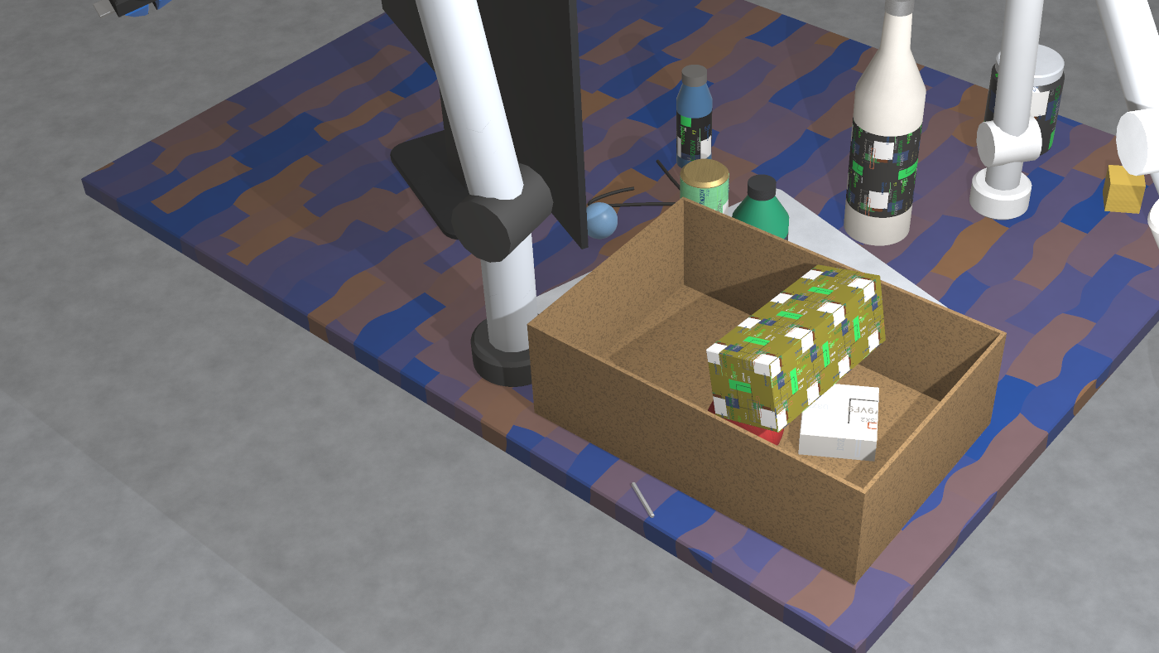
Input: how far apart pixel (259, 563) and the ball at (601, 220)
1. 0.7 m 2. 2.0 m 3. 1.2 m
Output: 3. 1.2 m
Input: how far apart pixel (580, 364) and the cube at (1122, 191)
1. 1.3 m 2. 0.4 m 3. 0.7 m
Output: 3. 0.7 m
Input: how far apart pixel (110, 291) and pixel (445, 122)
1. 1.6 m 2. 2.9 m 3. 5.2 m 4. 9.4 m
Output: 1. 1.6 m
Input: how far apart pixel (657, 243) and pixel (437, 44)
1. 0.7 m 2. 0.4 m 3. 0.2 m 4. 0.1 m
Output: 2. 0.4 m
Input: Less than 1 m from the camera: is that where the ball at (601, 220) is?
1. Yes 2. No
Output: 2. No
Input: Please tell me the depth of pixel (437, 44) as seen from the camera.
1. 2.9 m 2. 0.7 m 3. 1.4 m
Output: 3. 1.4 m
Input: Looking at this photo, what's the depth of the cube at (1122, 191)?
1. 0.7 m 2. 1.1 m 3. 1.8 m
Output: 3. 1.8 m
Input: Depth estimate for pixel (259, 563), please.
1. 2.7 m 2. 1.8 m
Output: 1. 2.7 m
